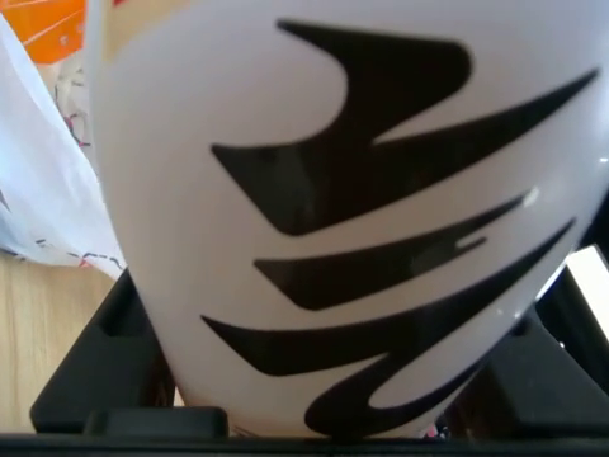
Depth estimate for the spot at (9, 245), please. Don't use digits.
Two hundred three millimetres
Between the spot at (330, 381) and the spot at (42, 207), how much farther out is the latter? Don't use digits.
One hundred thirty-seven millimetres
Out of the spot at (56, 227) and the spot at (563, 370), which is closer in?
The spot at (563, 370)
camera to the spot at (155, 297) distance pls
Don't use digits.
Sixty-six millimetres
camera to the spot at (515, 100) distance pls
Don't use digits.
Forty-six millimetres
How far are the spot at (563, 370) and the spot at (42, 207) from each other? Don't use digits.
Two hundred twenty-one millimetres
